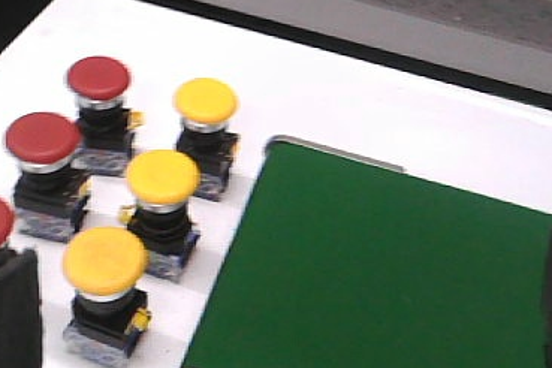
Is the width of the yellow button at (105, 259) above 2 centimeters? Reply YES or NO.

YES

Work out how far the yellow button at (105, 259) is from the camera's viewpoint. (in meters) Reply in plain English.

From where the picture was taken, the yellow button at (105, 259) is about 0.344 meters away.

